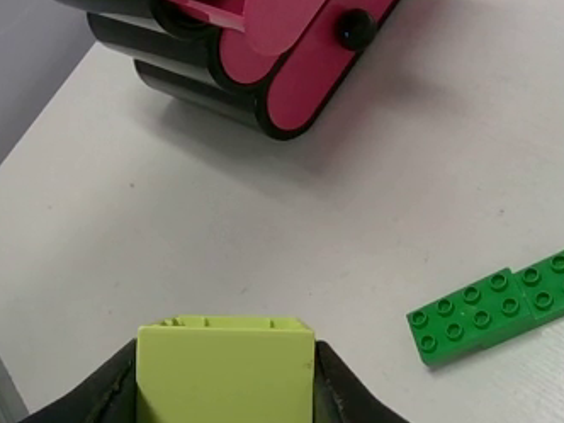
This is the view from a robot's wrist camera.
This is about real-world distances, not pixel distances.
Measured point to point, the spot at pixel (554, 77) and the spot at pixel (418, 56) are eleven centimetres apart.
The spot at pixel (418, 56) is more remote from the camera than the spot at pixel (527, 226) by twelve centimetres.
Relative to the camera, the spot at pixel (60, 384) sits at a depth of fifty-five centimetres.
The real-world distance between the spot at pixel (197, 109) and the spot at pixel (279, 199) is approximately sixteen centimetres.
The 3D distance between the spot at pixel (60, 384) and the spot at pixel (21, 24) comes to forty-six centimetres.
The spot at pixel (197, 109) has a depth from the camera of sixty-three centimetres.
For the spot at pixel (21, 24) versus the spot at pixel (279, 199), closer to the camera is the spot at pixel (279, 199).
